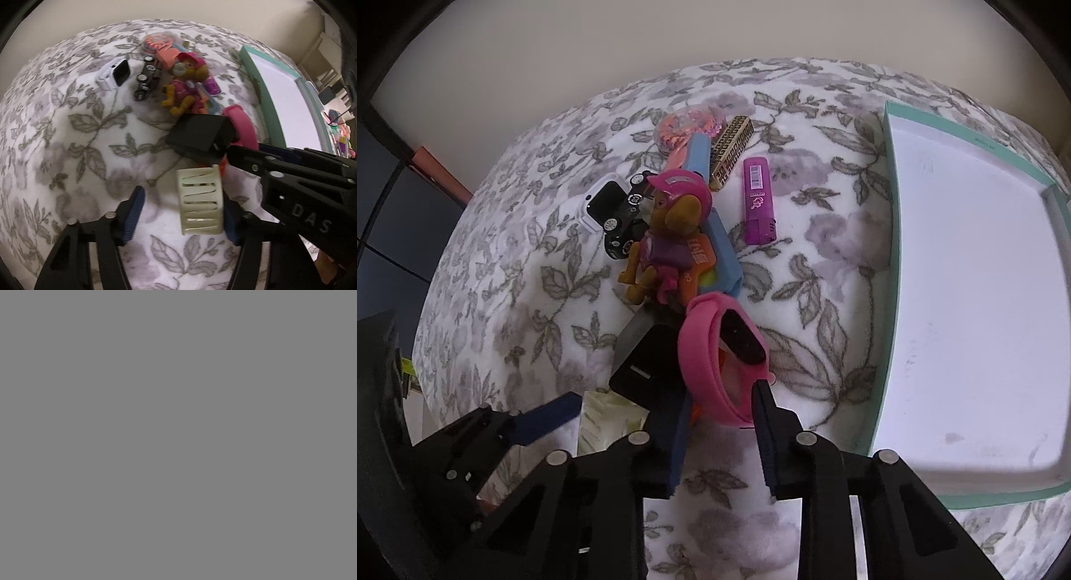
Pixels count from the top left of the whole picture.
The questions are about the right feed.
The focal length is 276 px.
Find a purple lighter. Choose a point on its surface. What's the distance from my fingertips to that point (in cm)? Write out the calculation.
Where the fingertips would meet: at (720, 390), depth ≈ 12.9 cm
Purple lighter: at (759, 201), depth ≈ 17.5 cm
Ahead = object depth - fingertip depth = 17.5 - 12.9 = 4.6 cm
Right of the fingertips ≈ 2.6 cm
Down from the fingertips ≈ -11.3 cm
Total distance = sqrt(ahead^2 + right^2 + down^2) = sqrt(4.6^2 + 2.6^2 + (-11.3)^2) = 12.5 cm
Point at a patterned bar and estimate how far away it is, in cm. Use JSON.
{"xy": [732, 150], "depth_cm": 19.4}
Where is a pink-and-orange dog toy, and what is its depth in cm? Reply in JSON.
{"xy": [669, 236], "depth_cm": 14.8}
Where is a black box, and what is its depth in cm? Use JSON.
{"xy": [649, 368], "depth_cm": 11.7}
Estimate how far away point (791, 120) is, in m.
0.210
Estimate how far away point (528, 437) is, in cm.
12.2
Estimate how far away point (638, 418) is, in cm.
13.3
